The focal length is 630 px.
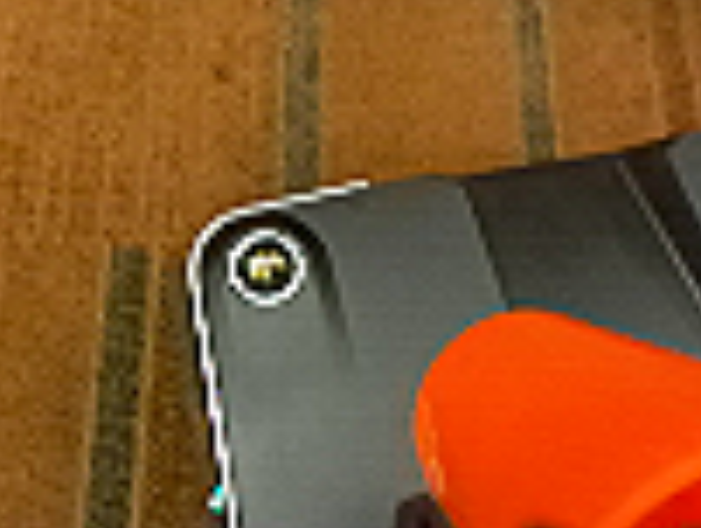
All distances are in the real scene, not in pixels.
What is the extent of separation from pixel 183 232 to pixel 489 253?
38.2cm

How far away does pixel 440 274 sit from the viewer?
48.0cm

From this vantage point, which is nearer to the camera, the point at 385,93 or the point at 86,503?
the point at 86,503

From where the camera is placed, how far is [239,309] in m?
0.446

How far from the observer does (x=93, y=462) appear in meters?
0.668

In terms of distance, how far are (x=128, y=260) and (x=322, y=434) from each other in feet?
1.292

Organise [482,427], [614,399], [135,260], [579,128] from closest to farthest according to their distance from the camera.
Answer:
1. [614,399]
2. [482,427]
3. [135,260]
4. [579,128]

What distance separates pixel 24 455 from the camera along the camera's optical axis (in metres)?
0.659

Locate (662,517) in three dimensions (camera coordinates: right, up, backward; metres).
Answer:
(0.062, -0.050, -0.127)

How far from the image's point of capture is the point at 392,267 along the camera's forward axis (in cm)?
47.4

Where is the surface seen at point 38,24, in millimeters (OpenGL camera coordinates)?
(-389, 299, -767)

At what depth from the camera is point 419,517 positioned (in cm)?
13.2

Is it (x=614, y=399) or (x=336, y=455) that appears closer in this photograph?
(x=614, y=399)

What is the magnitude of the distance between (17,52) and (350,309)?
22.92 inches

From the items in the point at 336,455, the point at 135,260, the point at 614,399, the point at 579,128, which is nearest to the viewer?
the point at 614,399

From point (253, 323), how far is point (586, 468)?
35.3 centimetres

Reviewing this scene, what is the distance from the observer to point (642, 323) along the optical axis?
0.522 metres

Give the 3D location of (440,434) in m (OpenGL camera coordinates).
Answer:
(0.024, -0.045, -0.169)

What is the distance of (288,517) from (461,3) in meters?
0.744

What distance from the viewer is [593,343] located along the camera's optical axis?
0.538 ft

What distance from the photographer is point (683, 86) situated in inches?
36.58

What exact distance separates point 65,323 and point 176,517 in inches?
9.61

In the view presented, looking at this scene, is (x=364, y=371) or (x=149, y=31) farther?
(x=149, y=31)
